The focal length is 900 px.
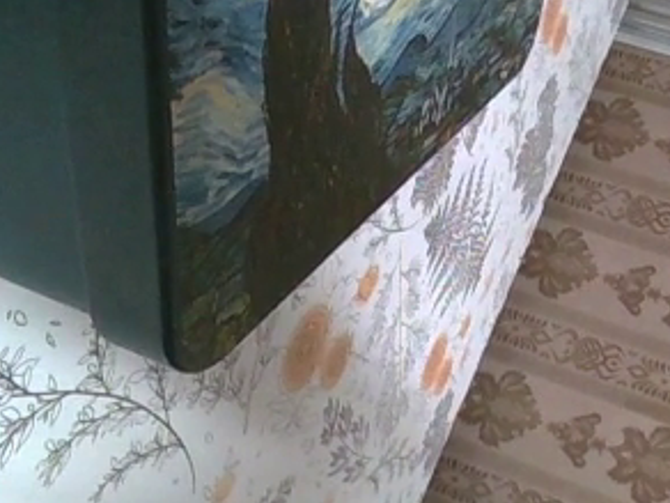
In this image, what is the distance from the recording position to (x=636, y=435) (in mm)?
717

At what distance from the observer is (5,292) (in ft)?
0.708

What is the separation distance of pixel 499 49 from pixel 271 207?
10.8cm

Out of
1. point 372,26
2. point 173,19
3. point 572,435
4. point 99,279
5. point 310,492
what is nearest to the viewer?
point 173,19

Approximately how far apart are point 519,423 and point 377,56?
62.6 cm

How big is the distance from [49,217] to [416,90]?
0.084 m

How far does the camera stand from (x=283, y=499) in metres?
0.419

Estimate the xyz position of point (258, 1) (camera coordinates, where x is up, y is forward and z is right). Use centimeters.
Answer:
(3.4, 12.6, -1.0)

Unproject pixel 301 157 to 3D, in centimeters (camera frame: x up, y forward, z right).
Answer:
(1.6, 15.4, -0.5)

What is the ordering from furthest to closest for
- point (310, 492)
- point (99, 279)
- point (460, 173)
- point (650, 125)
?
point (650, 125) > point (460, 173) > point (310, 492) > point (99, 279)

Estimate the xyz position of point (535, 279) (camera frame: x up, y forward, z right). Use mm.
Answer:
(-25, 788, 181)

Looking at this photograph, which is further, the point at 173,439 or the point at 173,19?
the point at 173,439

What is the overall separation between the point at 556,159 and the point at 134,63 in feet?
2.169

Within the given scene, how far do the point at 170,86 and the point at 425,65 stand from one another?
0.086m

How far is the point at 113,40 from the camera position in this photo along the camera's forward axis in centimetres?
11.2

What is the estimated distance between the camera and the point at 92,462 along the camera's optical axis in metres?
0.270

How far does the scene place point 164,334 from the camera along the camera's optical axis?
13.7 cm

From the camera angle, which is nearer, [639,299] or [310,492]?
[310,492]

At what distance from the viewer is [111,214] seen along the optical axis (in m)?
0.128

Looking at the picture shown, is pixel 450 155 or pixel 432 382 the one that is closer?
pixel 450 155

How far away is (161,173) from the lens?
0.122 m

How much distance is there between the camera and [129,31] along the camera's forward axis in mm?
110

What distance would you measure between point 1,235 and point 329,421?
310mm
